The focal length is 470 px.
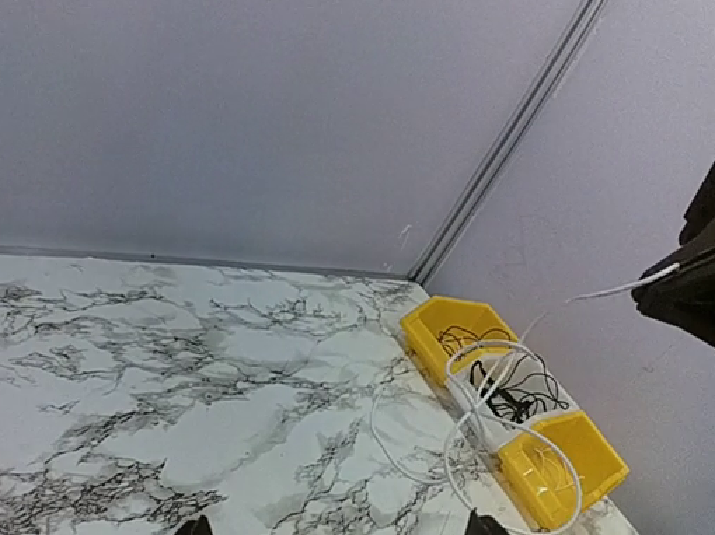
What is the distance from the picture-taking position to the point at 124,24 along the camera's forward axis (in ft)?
1.268

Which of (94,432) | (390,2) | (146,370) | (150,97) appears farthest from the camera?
(390,2)

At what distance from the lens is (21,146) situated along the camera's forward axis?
392mm

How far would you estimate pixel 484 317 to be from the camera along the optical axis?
29.75 inches

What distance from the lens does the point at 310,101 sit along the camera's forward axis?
0.573 meters

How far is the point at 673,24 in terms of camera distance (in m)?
0.620

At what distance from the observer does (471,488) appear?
19.33 inches

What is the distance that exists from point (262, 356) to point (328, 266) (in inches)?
12.17

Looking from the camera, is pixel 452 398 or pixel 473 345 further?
pixel 473 345

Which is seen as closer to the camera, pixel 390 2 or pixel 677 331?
pixel 390 2

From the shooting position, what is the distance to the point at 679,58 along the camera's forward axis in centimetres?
61.8

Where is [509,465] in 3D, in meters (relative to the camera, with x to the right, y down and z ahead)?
(0.184, 0.234, 0.511)

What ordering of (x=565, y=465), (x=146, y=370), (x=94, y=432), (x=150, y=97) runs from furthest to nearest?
(x=565, y=465)
(x=150, y=97)
(x=146, y=370)
(x=94, y=432)

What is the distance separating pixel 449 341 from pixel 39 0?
2.255 ft

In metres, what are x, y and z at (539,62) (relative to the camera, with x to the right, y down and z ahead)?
(0.328, -0.372, 0.761)

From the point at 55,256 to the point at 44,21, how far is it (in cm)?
26.1

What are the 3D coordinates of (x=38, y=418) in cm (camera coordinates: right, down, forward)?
(-25.2, 11.6, 30.1)

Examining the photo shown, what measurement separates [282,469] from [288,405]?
0.277ft

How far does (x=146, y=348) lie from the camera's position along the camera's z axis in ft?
1.409

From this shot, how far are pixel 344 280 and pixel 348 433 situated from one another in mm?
330

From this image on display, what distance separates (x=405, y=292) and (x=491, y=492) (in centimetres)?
41.9

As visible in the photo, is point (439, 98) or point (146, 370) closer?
point (146, 370)

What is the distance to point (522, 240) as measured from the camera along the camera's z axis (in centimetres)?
82.6
